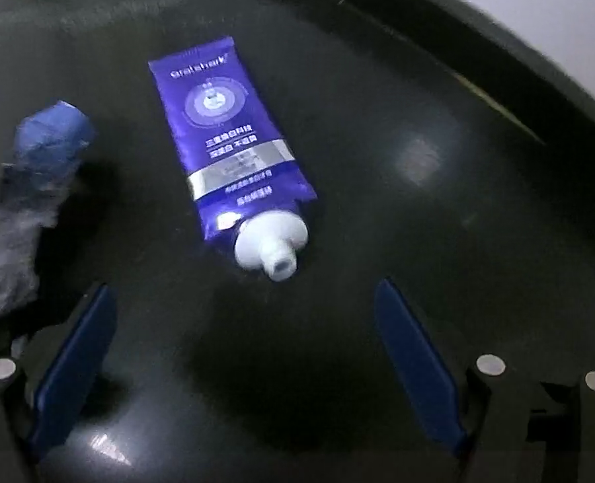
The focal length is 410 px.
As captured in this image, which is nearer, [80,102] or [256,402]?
[256,402]

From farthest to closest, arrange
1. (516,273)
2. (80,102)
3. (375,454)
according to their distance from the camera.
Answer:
(80,102), (516,273), (375,454)

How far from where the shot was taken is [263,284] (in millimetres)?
180

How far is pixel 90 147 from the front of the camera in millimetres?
198

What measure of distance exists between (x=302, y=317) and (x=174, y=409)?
0.07m

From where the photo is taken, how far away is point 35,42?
0.23 meters

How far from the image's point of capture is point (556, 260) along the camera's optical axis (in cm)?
18.9

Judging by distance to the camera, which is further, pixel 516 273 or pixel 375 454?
pixel 516 273

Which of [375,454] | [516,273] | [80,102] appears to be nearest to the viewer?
[375,454]

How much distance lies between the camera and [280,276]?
0.16m

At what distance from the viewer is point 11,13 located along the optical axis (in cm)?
23.8

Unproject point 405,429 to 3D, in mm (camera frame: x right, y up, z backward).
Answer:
(49, -84, -162)

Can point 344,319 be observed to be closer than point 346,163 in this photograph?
Yes

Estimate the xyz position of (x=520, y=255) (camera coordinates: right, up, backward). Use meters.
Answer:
(0.117, -0.011, -0.190)

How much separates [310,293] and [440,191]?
0.09 m

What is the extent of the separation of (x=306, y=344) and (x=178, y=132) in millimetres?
121

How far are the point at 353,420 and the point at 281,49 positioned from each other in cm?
20.6

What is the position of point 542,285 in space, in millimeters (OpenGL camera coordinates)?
(129, -28, -185)

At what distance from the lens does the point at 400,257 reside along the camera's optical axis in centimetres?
18.7

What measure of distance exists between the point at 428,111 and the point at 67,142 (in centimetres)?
19.3

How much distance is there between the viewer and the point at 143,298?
17.4cm

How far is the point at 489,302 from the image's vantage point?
18.1 cm

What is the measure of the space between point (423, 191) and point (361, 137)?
4.3cm
